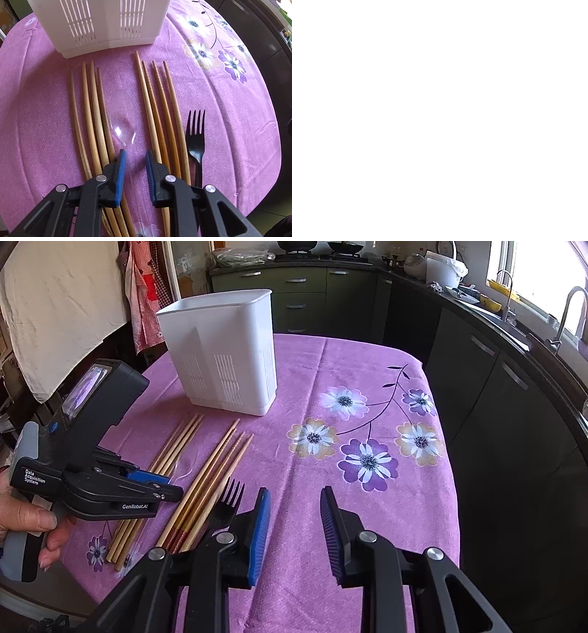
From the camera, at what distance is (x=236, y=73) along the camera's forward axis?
0.593ft

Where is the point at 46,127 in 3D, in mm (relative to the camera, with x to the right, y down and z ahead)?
(-113, 9, 119)

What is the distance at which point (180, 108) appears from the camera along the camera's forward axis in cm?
14.7

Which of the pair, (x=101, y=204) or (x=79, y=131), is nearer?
(x=101, y=204)

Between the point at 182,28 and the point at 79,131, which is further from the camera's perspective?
the point at 182,28

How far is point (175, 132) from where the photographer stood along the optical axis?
14.0cm

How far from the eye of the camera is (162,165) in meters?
0.094

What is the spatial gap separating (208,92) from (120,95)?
114 mm

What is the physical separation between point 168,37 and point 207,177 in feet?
0.666

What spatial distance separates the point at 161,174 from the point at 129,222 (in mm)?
82

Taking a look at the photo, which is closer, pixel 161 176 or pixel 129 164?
pixel 161 176

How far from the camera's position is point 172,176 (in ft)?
0.261

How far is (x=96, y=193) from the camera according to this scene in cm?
6.1

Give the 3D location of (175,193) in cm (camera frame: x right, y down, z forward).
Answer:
(1.8, 4.2, 6.4)

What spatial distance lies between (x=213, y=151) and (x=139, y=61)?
5.64 inches

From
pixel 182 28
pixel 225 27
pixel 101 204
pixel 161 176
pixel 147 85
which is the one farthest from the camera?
pixel 225 27

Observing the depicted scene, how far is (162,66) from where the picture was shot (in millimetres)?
157

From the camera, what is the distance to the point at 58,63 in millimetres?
138

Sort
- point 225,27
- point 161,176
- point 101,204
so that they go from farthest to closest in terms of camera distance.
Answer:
point 225,27 → point 161,176 → point 101,204

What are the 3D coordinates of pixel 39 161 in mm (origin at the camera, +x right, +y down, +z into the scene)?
(-123, 50, 108)

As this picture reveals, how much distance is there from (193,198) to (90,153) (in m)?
0.103

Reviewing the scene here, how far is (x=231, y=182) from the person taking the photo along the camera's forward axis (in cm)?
13.7

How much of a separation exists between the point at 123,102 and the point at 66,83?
0.076 m
